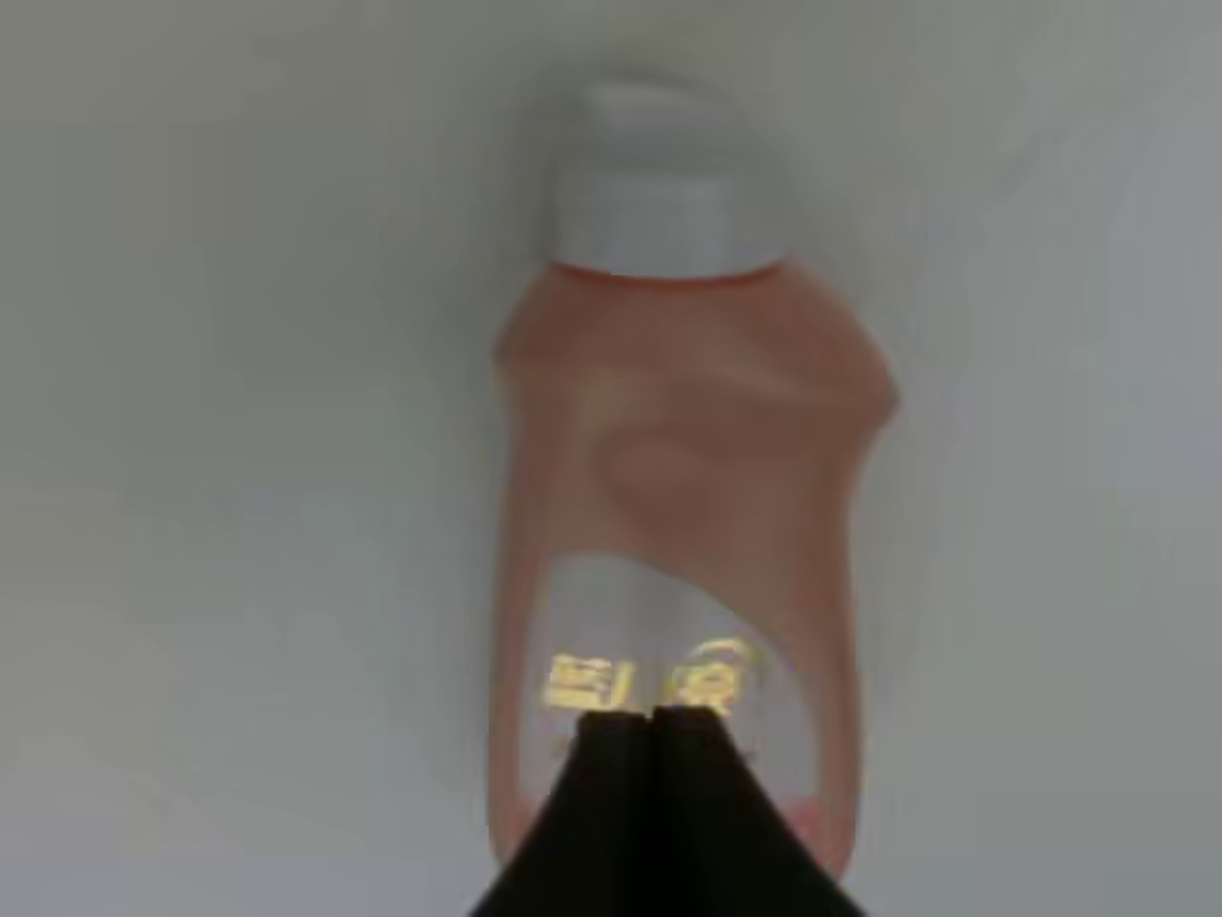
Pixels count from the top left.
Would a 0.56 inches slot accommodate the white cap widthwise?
nope
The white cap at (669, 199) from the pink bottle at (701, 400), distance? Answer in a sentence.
Measured in 3D, the distance from the white cap at (669, 199) to the pink bottle at (701, 400) is 1.1 inches.
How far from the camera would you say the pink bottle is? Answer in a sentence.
The estimated depth of the pink bottle from the camera is 6.1 inches.
